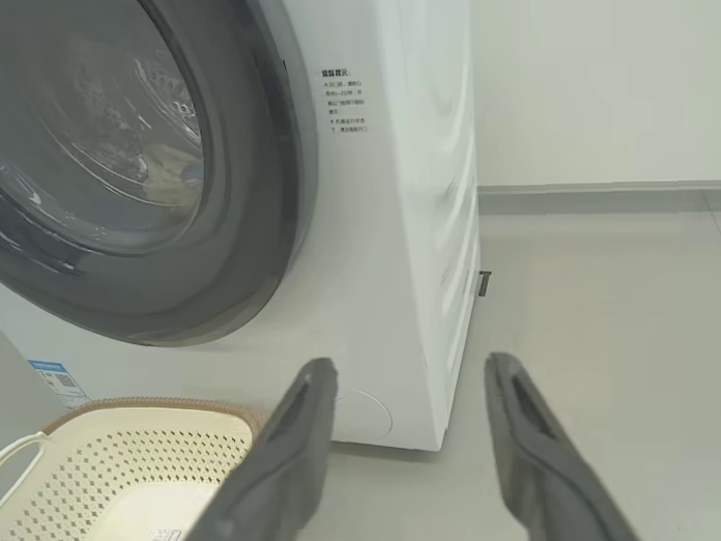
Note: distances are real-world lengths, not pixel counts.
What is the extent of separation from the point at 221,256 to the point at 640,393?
0.565 m

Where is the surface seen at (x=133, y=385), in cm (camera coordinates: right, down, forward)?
(-30.2, 15.4, 70.9)

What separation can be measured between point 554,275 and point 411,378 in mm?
483

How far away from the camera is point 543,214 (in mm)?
1099

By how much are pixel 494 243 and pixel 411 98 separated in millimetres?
652

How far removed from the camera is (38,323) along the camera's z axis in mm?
687

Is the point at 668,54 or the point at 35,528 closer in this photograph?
the point at 35,528

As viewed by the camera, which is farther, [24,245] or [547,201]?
[547,201]

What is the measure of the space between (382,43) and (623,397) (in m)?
0.555

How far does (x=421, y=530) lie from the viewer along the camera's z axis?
560 millimetres

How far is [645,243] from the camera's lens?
0.943 m

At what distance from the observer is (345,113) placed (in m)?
0.397

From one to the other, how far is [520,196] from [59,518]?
102.2 cm

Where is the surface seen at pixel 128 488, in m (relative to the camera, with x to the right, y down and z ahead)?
(-0.300, 0.284, 0.678)

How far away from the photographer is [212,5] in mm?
358

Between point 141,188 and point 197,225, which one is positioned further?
point 141,188

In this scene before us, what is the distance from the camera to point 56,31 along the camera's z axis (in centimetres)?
50.7

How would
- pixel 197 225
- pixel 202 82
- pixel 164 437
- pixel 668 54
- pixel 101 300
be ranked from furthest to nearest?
pixel 668 54
pixel 164 437
pixel 101 300
pixel 197 225
pixel 202 82

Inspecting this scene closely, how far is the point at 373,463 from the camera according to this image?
2.119ft

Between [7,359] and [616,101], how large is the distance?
4.096 ft

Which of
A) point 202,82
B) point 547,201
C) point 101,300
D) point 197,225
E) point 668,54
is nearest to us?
point 202,82

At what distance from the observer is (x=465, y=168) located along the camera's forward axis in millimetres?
698

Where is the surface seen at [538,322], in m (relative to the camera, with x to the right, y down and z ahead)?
(0.290, 0.085, 0.810)
